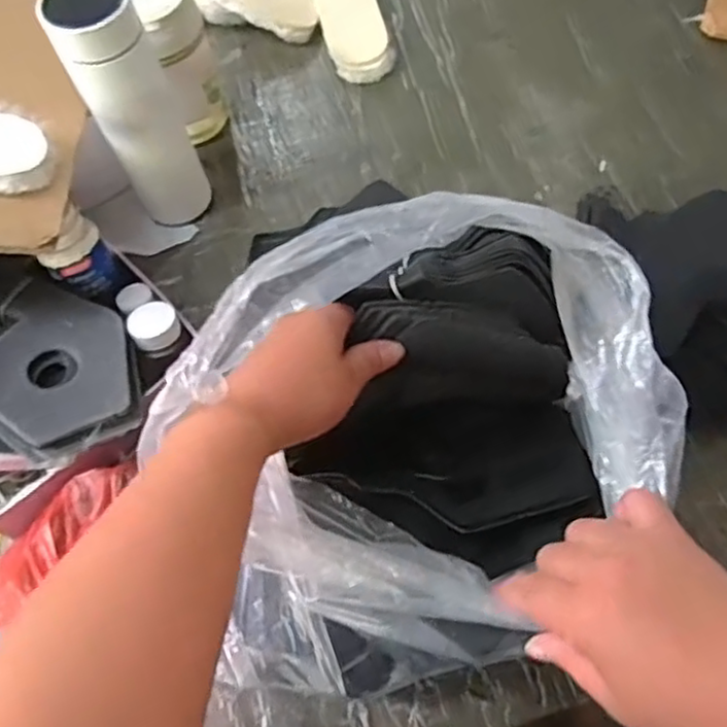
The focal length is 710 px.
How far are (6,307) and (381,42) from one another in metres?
0.444

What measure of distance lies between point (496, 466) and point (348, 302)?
0.479 ft

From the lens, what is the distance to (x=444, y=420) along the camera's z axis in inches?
19.16

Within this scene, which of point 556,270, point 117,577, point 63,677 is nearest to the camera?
point 63,677

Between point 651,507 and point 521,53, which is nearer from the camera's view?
point 651,507

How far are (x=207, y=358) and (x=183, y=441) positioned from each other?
0.043 m

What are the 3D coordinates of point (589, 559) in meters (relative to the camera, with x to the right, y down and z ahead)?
(0.110, 0.094, 0.347)

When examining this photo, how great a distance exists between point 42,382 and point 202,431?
253mm

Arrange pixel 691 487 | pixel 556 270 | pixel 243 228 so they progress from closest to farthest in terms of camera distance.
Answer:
pixel 556 270 → pixel 691 487 → pixel 243 228

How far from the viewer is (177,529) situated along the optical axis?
308 mm

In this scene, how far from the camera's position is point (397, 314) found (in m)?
0.423

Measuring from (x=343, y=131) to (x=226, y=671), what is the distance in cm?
49.5

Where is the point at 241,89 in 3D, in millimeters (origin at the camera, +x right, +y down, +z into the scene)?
(-129, -290, 732)

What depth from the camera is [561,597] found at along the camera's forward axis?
1.114 ft

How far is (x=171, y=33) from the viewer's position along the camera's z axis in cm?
58.7

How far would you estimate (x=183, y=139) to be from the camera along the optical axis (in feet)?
1.949

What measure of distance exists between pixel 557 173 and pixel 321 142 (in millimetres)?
235

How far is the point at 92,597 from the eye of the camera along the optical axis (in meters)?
0.282

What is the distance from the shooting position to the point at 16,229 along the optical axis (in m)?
0.479

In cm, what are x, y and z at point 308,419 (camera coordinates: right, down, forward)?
(-2.8, 2.9, 37.3)

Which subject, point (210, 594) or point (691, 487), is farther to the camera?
point (691, 487)

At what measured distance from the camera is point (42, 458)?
20.05 inches

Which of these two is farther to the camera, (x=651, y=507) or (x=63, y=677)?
(x=651, y=507)
